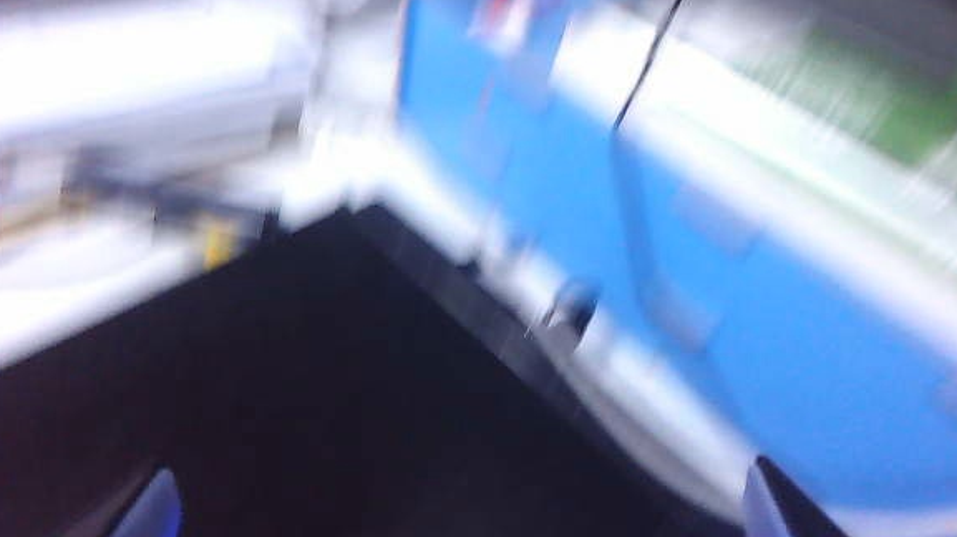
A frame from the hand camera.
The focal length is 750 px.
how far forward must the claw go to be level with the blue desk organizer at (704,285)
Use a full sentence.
In the gripper's forward direction, the gap from the tips to the blue desk organizer at (704,285) measures 21.5cm.

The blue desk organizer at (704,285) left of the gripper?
No.

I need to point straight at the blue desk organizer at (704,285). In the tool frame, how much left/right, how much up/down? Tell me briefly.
Go 8.7cm right and 15.4cm down.

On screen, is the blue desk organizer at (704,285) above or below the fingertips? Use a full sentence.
The blue desk organizer at (704,285) appears above the fingertips in the 2D image.

